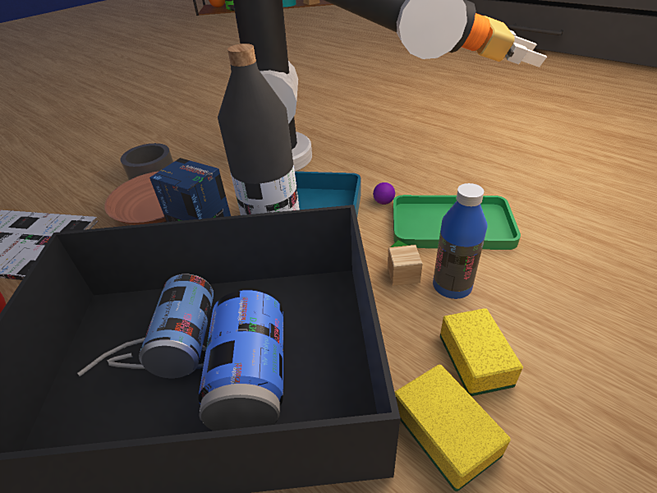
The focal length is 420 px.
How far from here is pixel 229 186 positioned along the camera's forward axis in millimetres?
847

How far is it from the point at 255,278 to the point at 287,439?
1.036 feet

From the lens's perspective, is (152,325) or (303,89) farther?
(303,89)

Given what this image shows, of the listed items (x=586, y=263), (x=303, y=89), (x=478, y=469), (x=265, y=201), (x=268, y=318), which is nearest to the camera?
(x=478, y=469)

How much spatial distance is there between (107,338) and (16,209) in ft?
1.47

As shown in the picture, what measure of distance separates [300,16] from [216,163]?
50.01 inches

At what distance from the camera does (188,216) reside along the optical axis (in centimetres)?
65.7

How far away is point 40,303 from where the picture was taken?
0.51 metres

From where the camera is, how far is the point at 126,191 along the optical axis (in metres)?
0.81

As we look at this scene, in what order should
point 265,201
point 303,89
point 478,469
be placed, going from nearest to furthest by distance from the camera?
point 478,469 < point 265,201 < point 303,89

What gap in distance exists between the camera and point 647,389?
47.5cm

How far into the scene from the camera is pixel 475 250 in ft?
1.75

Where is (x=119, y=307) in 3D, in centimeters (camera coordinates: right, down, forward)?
(-30.1, 8.8, 61.1)

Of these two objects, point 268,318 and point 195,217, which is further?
point 195,217

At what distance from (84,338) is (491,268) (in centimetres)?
58.2

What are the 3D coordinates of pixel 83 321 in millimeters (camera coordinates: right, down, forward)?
(-344, 105, 594)

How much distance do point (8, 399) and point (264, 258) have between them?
0.33m

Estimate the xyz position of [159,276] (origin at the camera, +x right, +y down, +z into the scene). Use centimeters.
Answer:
(-24.6, 4.4, 61.8)

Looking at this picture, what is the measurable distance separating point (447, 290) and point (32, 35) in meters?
2.21

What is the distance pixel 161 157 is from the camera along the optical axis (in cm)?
85.3

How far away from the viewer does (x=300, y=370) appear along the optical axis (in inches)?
20.30

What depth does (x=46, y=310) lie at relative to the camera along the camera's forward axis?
52.2 cm

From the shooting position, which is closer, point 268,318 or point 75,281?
point 268,318
